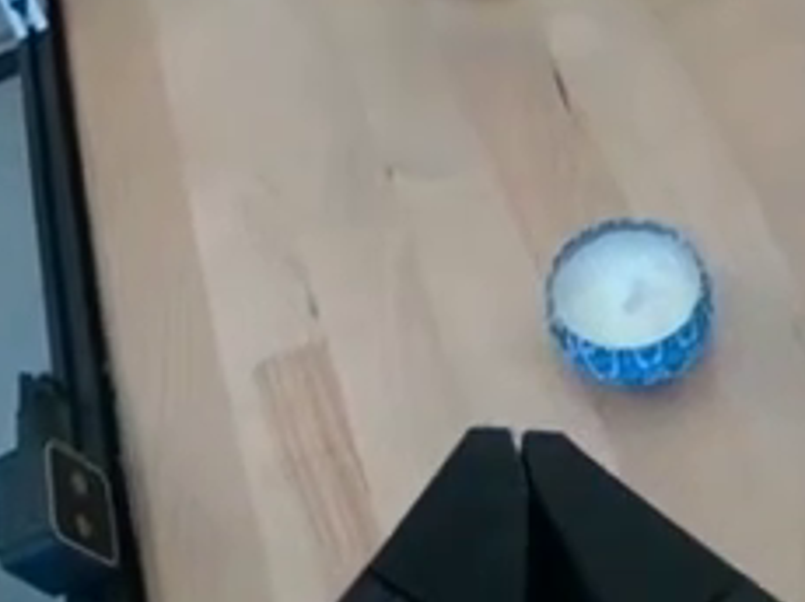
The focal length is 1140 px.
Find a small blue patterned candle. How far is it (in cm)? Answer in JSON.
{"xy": [628, 281], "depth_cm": 43.3}
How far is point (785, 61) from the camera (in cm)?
50.3
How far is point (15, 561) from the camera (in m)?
0.406
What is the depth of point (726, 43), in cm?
51.6
